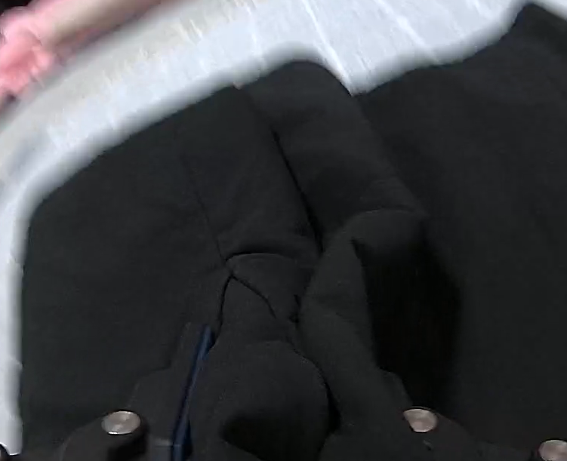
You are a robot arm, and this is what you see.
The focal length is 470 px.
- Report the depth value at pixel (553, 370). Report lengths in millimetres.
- 165 millimetres
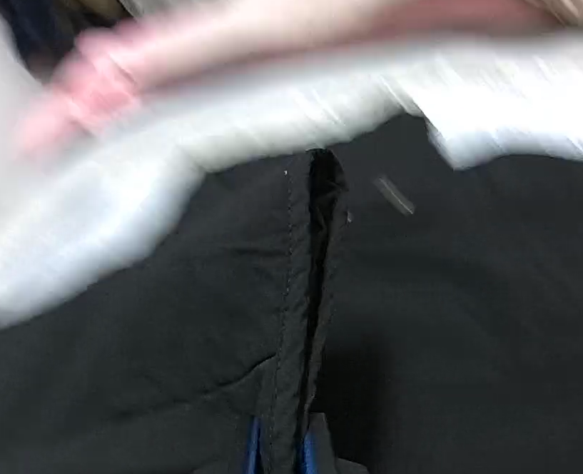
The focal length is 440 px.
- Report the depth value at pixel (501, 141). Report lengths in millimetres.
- 337 millimetres
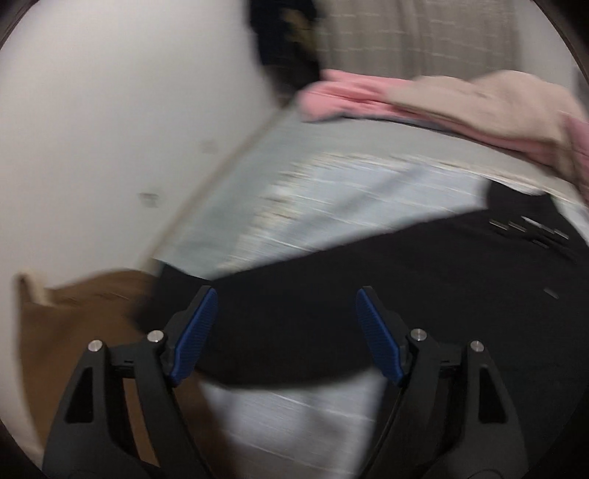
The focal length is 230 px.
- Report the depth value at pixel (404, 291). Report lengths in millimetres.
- 249 millimetres
